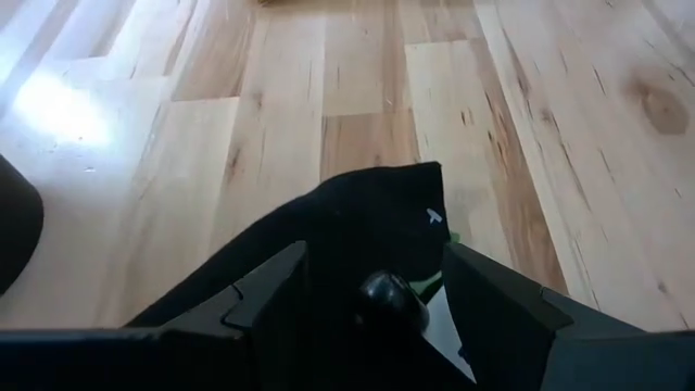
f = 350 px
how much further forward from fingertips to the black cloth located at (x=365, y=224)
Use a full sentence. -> The remaining forward travel before the fingers are even with the black cloth located at (x=365, y=224) is 2.2 centimetres.
